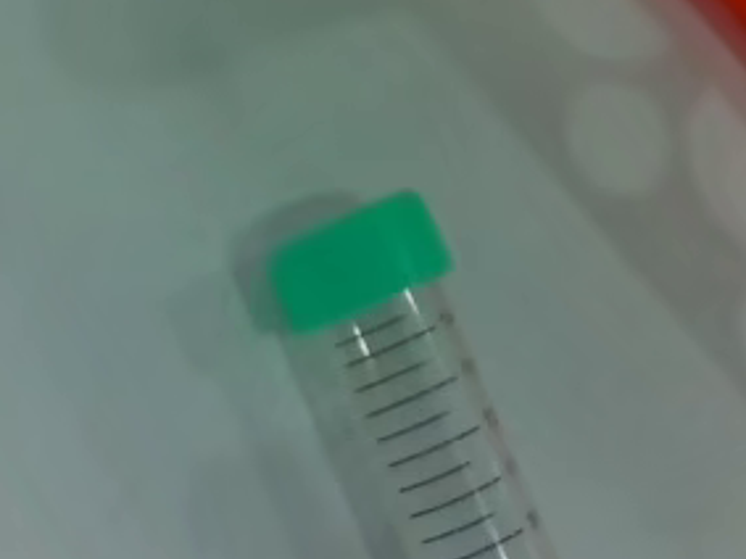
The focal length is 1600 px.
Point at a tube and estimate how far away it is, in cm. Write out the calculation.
Location: (420, 497)
Opposite edges: (348, 495), (503, 441)
Size in pixels = √((503 − 348)² + (495 − 441)²) = 164 px
Real size ≈ 2.1 cm
Distance = focal length × real size / size in pixels = 1600 × 2.1 / 164 = 20.5 cm
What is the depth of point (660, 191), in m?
0.223
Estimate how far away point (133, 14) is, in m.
0.202
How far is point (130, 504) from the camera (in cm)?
18.4
